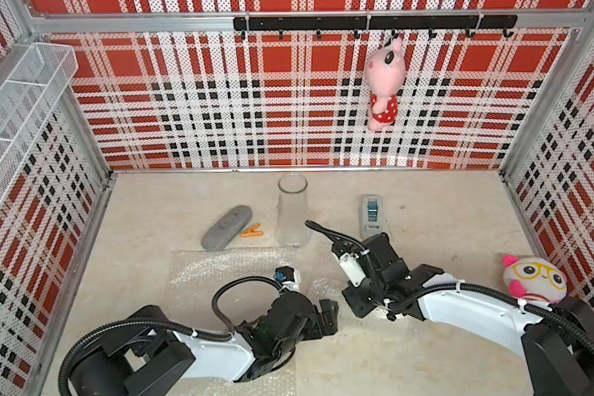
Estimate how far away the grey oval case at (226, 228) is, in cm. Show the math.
Edge pixels: (205, 249), (248, 206)
Physical span ≈ 16.3 cm
Span in pixels = sqrt((248 - 205)^2 + (249 - 206)^2) = 61 px
Focal length ≈ 430 px
Depth = focal length * physical span / span in pixels = 430 * 16.3 / 61 = 114.9 cm
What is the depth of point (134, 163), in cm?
126.7
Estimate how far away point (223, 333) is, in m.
0.630
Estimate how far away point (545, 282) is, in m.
0.917
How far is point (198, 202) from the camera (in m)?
1.177
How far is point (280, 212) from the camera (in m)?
0.998
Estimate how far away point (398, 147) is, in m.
1.245
